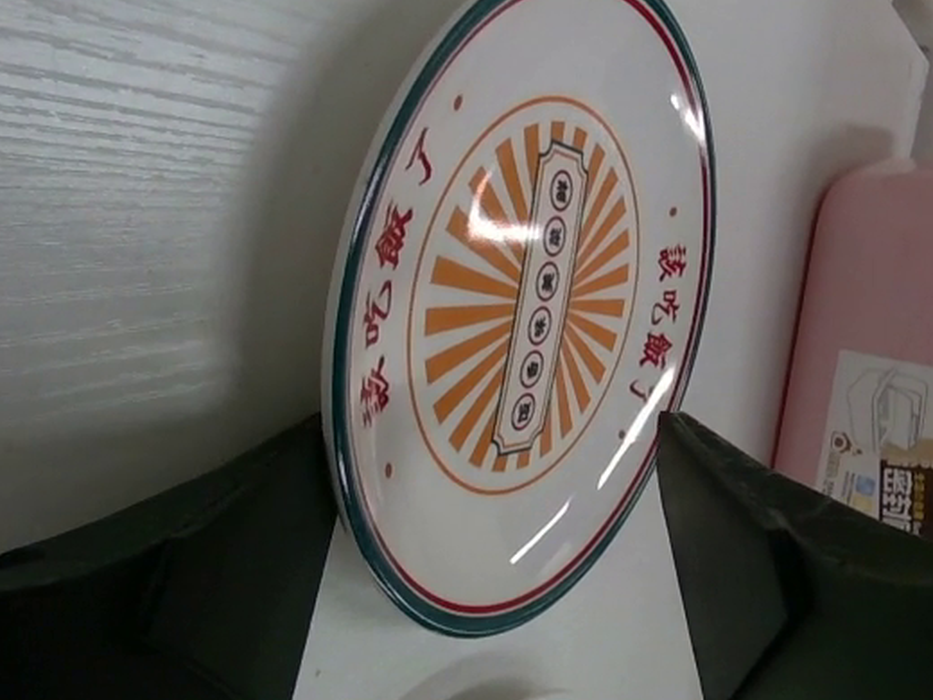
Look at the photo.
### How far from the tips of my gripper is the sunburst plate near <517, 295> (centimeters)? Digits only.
5.0

